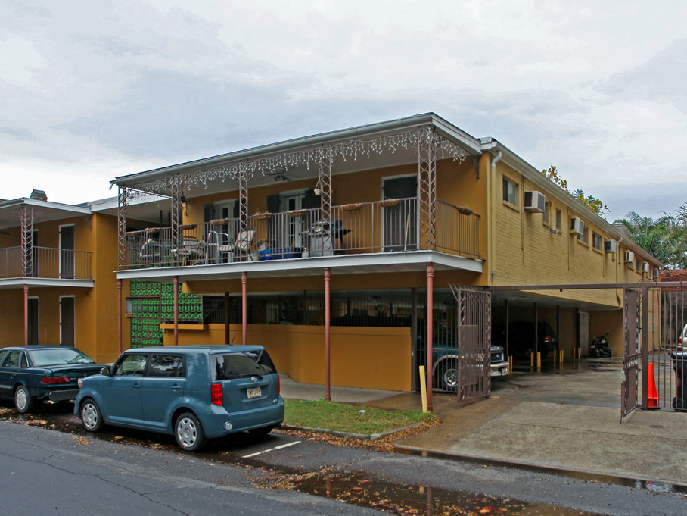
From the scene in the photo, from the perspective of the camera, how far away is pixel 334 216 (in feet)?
51.8

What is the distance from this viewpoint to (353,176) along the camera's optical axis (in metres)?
16.0

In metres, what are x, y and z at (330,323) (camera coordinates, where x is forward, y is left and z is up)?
(14.63, 0.33, -1.54)

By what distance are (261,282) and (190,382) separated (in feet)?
28.2

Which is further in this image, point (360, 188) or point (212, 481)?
point (360, 188)

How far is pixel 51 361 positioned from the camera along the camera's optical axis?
40.8 feet

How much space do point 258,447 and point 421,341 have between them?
654cm

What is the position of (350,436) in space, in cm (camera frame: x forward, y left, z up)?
(989, -11, -286)

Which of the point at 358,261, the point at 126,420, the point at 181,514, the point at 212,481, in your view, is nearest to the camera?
the point at 181,514

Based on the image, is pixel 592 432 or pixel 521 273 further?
pixel 521 273

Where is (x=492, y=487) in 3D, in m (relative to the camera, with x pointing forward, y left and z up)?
(7.29, -1.71, -2.66)

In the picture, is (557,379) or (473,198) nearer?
(473,198)

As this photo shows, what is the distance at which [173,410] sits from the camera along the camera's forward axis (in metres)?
8.89

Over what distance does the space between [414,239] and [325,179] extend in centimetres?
290

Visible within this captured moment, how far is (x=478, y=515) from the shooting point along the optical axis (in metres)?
6.25

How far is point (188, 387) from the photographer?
8764mm

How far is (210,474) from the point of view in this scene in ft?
24.8

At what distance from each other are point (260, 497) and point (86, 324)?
17.7m

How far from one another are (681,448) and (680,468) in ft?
3.41

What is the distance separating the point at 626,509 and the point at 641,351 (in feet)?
19.9

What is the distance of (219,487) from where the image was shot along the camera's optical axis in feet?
22.8

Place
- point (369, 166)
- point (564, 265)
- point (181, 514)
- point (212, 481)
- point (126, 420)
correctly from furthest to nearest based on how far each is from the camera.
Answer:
point (564, 265), point (369, 166), point (126, 420), point (212, 481), point (181, 514)

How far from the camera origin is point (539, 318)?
86.8ft
